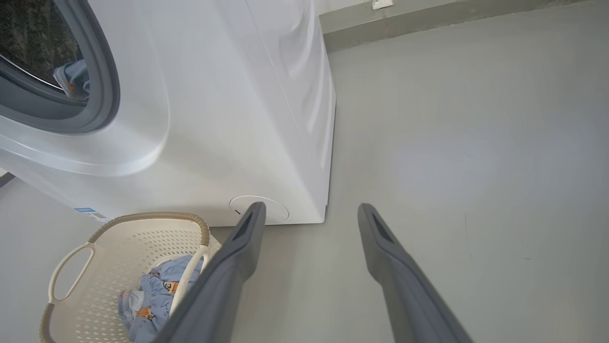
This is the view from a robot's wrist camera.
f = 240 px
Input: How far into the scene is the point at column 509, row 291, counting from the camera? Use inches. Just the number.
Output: 11.9
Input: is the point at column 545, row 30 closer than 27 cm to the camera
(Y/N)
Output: N
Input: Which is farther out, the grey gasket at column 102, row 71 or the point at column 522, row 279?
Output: point at column 522, row 279
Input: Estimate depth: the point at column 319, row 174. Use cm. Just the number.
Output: 42.2
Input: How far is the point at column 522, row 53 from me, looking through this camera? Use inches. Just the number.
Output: 22.8
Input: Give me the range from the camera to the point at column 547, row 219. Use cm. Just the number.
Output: 33.9
